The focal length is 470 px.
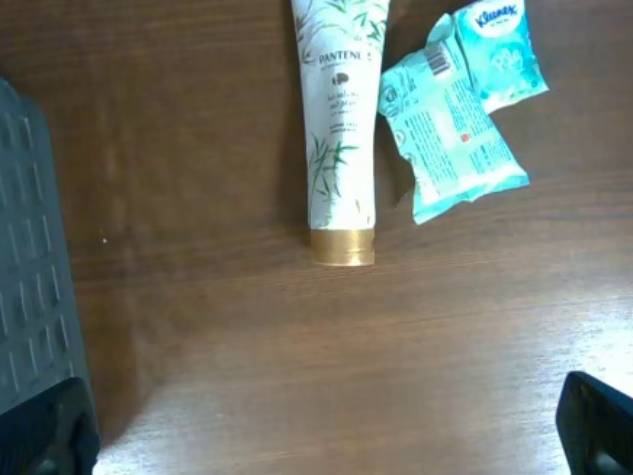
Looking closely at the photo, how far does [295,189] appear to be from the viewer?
0.37 meters

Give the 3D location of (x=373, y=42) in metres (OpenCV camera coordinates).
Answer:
(0.040, -0.134, 0.322)

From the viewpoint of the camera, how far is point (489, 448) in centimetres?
40.4

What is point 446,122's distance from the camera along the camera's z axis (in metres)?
0.32

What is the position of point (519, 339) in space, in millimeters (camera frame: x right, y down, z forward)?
(169, 85, 388)

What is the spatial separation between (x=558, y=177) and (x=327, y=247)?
0.637 ft

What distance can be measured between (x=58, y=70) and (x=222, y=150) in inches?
5.40

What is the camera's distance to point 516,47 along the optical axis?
318mm

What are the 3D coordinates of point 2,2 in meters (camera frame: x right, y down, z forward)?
(-0.234, -0.176, 0.354)

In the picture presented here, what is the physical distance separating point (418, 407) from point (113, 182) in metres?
0.31

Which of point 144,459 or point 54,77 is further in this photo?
point 144,459

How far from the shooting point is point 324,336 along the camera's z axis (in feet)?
1.28

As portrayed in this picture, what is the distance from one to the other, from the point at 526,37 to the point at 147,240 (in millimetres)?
320

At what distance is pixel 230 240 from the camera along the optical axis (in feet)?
1.24

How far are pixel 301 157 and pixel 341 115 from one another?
6.0 centimetres

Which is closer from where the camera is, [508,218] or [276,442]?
[508,218]

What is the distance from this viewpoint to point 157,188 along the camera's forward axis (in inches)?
14.71

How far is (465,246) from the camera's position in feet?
1.23

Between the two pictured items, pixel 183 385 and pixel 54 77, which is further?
pixel 183 385

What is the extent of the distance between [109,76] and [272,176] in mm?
144

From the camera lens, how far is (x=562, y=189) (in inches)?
14.44

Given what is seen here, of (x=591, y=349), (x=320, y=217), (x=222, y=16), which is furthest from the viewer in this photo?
(x=591, y=349)

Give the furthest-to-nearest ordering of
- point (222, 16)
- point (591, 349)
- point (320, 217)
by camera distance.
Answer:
point (591, 349), point (222, 16), point (320, 217)
